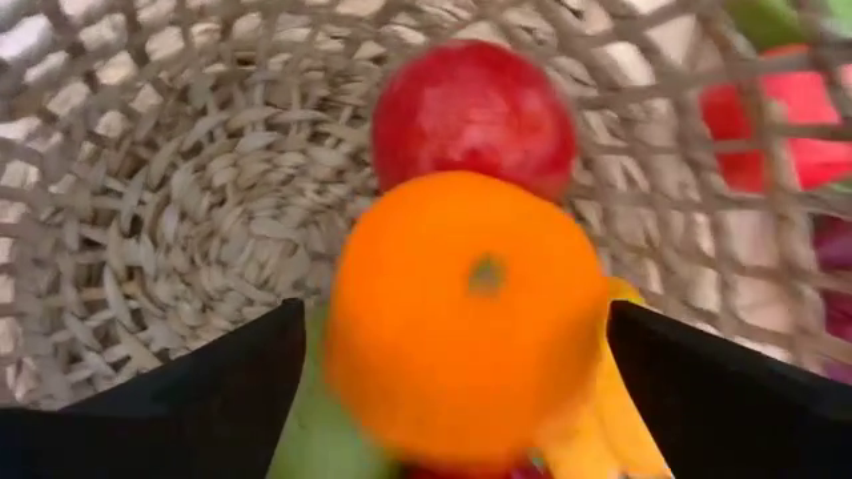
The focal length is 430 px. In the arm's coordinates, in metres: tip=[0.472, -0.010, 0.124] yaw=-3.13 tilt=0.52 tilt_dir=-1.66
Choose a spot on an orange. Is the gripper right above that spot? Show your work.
Orange: at (466, 313)
Where the gripper would land: (463, 314)
Error right in the image ≈ -0.001 m
Error up in the image ≈ 0.001 m
Image right, in the arm's axes = (cos(yaw), sin(yaw)) = (cos(-3.13), sin(-3.13)) = (-1.000, -0.012)
Image up, in the arm's axes = (-sin(yaw), cos(yaw)) = (0.012, -1.000)
Move = error right × image right + error up × image up = -0.001 × (-1.000, -0.012) + 0.001 × (0.012, -1.000) = (0.001, -0.001) m
New position = tip + move = (0.472, -0.010) + (0.001, -0.001) = (0.473, -0.011) m
Length of the move = √(0.001² + (-0.001)²) = 0.001 m
Lined up (within 0.02 m)? 0.001 < 0.02, so yes
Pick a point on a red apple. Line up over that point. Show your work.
Red apple: at (473, 113)
Where the gripper would land: (463, 314)
Error right in the image ≈ 0.008 m
Error up in the image ≈ 0.067 m
Image right, in the arm's axes = (cos(yaw), sin(yaw)) = (cos(-3.13), sin(-3.13)) = (-1.000, -0.012)
Image up, in the arm's axes = (-sin(yaw), cos(yaw)) = (0.012, -1.000)
Move = error right × image right + error up × image up = 0.008 × (-1.000, -0.012) + 0.067 × (0.012, -1.000) = (-0.007, -0.067) m
New position = tip + move = (0.472, -0.010) + (-0.007, -0.067) = (0.465, -0.077) m
Length of the move = √((-0.007)² + (-0.067)²) = 0.067 m
Lined up before the move (within 0.02 m)? 0.067 ≥ 0.02, so no
